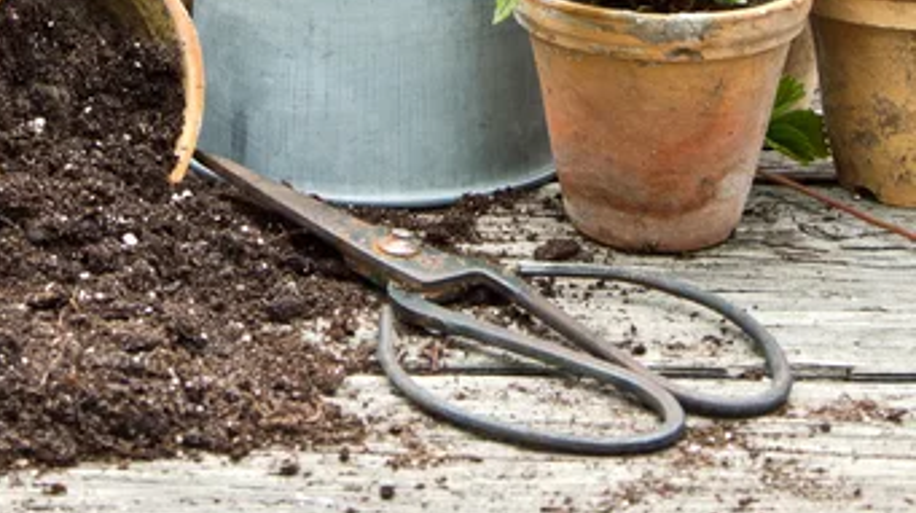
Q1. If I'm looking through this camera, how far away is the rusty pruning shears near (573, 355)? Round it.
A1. The camera is 93 cm from the rusty pruning shears near (573, 355).

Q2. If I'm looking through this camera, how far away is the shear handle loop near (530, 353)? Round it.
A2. The camera is 93 cm from the shear handle loop near (530, 353).

